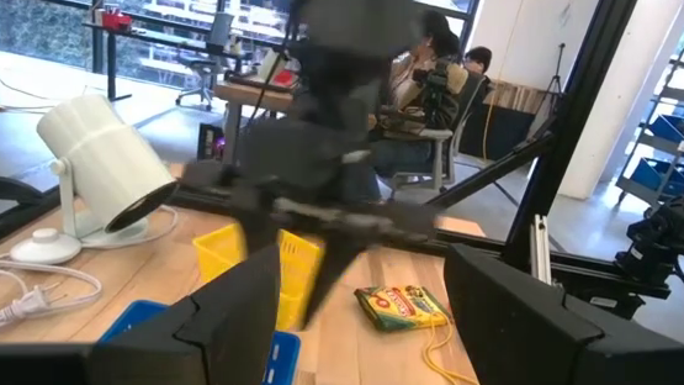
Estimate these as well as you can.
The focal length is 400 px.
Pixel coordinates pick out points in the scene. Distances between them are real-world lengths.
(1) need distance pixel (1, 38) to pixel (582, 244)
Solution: 585.0 cm or so.
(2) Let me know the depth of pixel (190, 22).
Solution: About 397.0 cm.
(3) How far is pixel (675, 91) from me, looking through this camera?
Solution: 372.6 cm or so.
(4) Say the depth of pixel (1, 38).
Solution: About 410.7 cm from the camera.
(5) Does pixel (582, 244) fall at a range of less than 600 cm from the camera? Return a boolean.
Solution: True
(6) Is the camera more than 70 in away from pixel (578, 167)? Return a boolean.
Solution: True
